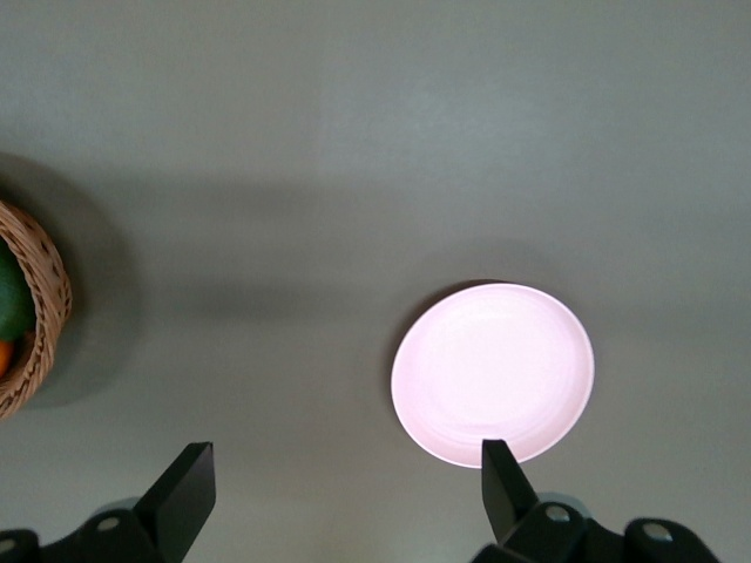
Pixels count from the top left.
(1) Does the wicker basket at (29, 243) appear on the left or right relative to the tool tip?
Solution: left
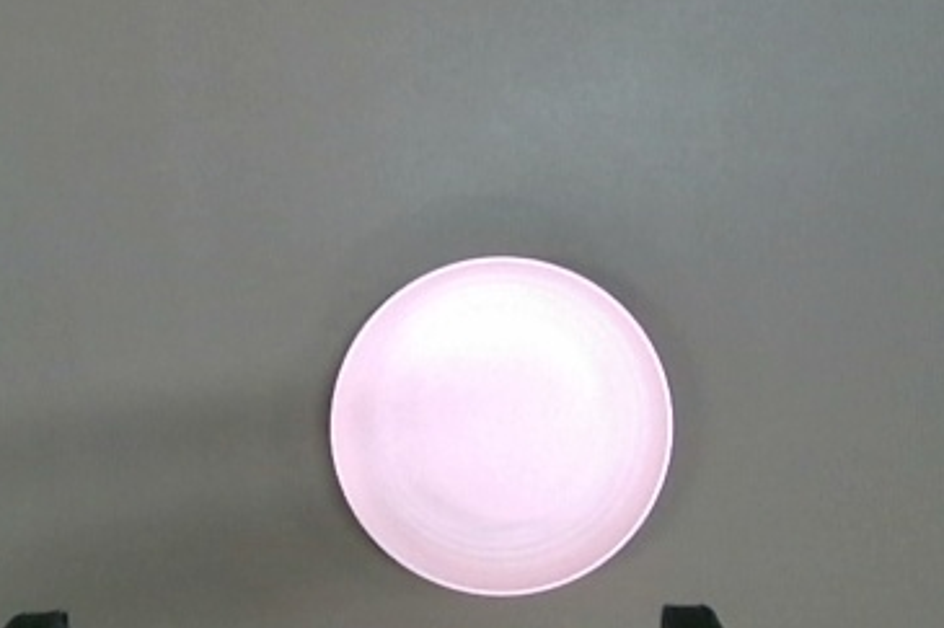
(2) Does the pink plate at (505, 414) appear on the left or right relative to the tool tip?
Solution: right
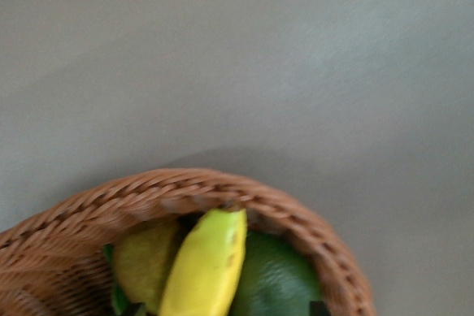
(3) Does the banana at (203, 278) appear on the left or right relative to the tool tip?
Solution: left
